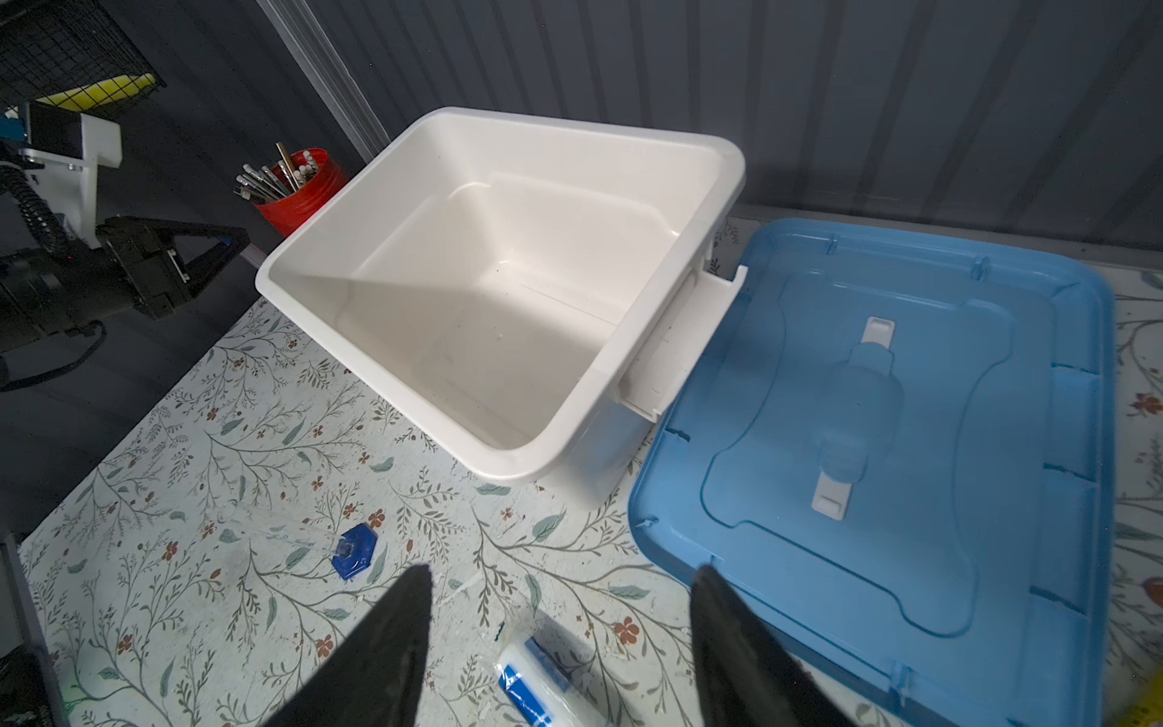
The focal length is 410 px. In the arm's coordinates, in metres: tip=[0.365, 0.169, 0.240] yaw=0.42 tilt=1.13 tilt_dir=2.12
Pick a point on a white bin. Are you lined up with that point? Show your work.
White bin: pixel (494, 276)
Going straight down, the gripper lands at: (648, 649)
Offset right in the image ≈ -0.139 m
Offset up in the image ≈ 0.364 m
Image right, in the arm's axes = (cos(yaw), sin(yaw)) = (cos(0.42), sin(0.42)) = (0.913, 0.408)
Image up, in the arm's axes = (-sin(yaw), cos(yaw)) = (-0.408, 0.913)
Move = offset right × image right + offset up × image up = -0.139 × (0.913, 0.408) + 0.364 × (-0.408, 0.913) = (-0.275, 0.276) m
Target = tip + move = (0.365, 0.169) + (-0.275, 0.276) = (0.090, 0.445) m
Length of the move = √((-0.275)² + 0.276²) = 0.390 m
Lined up (within 0.02 m)? 0.390 ≥ 0.02, so no
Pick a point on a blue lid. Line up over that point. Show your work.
Blue lid: pixel (882, 458)
Going straight down, the gripper lands at: (648, 649)
Offset right in the image ≈ 0.177 m
Offset up in the image ≈ 0.097 m
Image right, in the arm's axes = (cos(yaw), sin(yaw)) = (cos(0.42), sin(0.42)) = (0.913, 0.408)
Image up, in the arm's axes = (-sin(yaw), cos(yaw)) = (-0.408, 0.913)
Move = offset right × image right + offset up × image up = 0.177 × (0.913, 0.408) + 0.097 × (-0.408, 0.913) = (0.122, 0.161) m
Target = tip + move = (0.365, 0.169) + (0.122, 0.161) = (0.487, 0.330) m
Length of the move = √(0.122² + 0.161²) = 0.202 m
Lined up before moving (within 0.02 m)? 0.202 ≥ 0.02, so no
